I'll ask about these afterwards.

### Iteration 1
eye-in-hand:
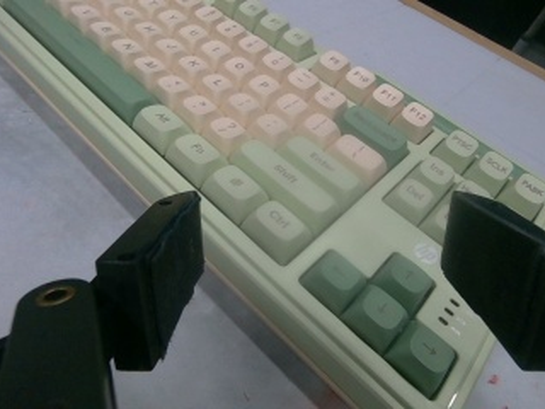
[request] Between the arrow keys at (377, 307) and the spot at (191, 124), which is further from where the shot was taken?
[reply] spot at (191, 124)
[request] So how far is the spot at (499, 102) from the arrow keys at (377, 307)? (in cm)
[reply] 26.4
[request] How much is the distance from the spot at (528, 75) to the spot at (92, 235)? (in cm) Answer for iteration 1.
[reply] 40.4
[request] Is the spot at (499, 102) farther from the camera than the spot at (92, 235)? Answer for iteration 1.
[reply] Yep

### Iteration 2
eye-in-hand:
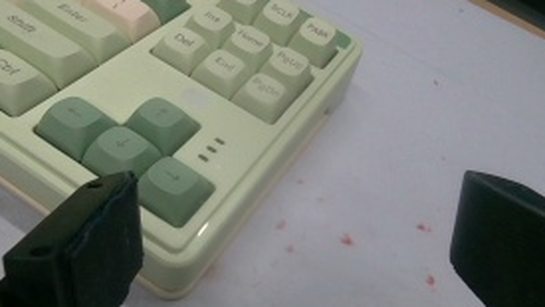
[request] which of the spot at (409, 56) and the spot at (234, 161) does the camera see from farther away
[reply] spot at (409, 56)
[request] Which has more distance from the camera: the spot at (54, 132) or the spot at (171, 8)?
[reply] spot at (171, 8)
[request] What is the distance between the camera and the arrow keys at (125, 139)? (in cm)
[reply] 13.3
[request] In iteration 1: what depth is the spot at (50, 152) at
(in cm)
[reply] 17.7
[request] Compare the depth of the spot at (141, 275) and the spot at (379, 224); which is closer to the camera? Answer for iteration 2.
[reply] spot at (141, 275)
